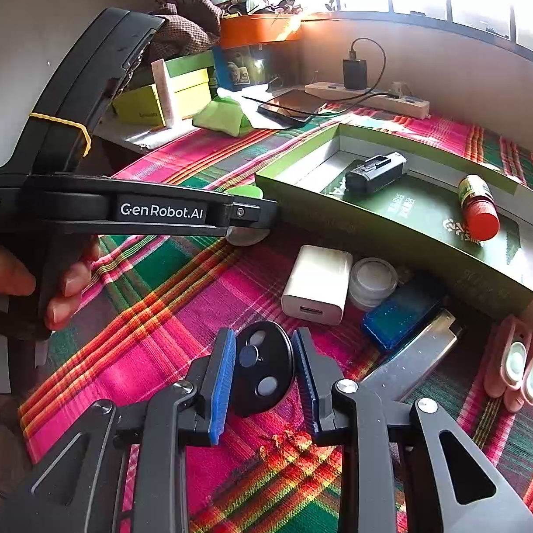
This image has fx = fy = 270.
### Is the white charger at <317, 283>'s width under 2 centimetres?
No.

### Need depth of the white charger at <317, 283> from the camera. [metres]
0.138 metres.

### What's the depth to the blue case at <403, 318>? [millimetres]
124 millimetres.

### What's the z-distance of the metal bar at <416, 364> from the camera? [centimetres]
10.8 centimetres.

